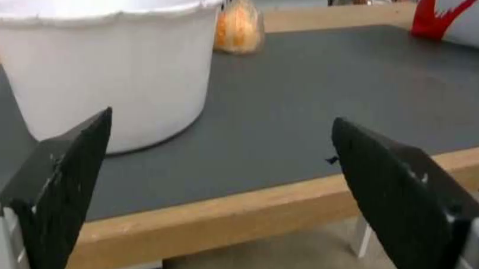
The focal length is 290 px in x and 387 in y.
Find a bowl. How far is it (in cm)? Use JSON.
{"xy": [103, 55], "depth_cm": 22.1}
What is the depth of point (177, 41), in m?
0.241
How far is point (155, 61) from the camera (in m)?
0.239
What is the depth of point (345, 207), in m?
0.232
